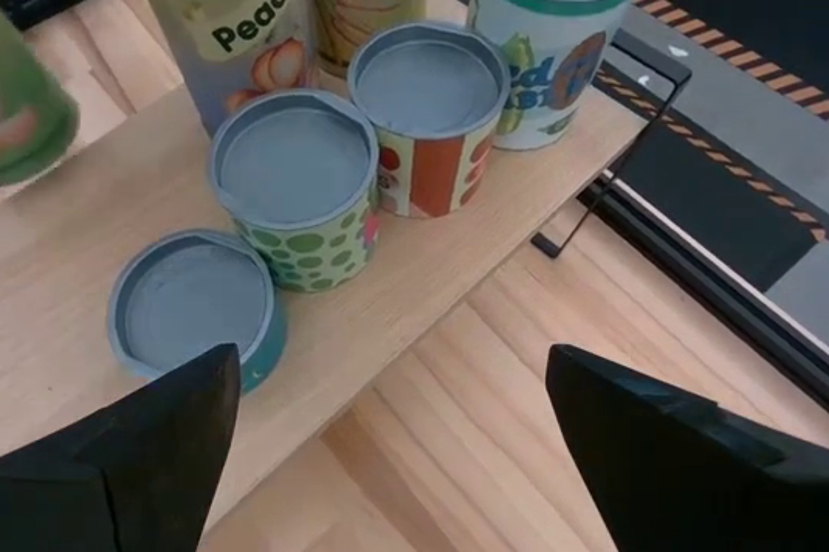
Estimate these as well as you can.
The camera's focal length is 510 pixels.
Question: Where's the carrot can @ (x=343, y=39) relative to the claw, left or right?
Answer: From what I can see, left.

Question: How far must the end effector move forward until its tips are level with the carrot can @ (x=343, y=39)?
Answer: About 0.183 m along the axis.

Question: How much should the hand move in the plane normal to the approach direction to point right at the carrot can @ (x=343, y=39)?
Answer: Move the gripper 0.016 m left and 0.079 m up.

